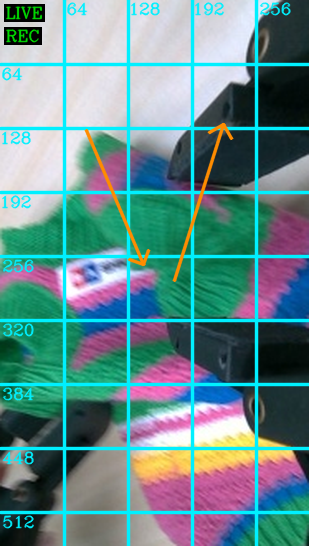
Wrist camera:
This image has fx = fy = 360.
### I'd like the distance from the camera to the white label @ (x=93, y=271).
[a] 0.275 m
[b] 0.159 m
b

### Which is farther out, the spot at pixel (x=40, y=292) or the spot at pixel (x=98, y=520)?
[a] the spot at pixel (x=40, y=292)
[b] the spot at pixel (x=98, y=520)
b

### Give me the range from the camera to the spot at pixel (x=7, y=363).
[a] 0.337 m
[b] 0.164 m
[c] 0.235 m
b

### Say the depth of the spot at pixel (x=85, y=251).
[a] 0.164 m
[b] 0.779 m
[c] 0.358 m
a

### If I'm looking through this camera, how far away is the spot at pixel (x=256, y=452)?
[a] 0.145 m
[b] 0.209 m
a

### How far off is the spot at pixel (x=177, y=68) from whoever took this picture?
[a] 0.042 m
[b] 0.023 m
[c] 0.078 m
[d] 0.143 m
d

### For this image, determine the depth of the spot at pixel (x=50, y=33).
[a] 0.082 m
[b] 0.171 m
b

